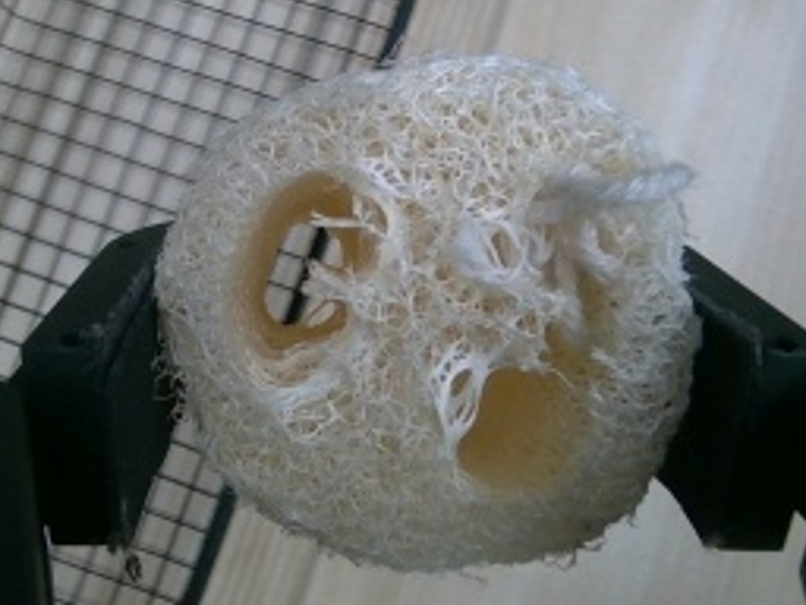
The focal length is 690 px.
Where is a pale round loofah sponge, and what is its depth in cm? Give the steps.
Location: (439, 423)
Edges: (164, 331), (688, 298)
Span in pixels = sqrt((688 - 164)^2 + (331 - 298)^2) = 525 px
True span ≈ 5.9 cm
Distance from the camera = focal length * true span / span in pixels = 690 * 5.9 / 525 = 7.8 cm
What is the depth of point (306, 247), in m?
0.25
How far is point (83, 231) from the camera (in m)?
0.26
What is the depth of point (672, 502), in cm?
24.1
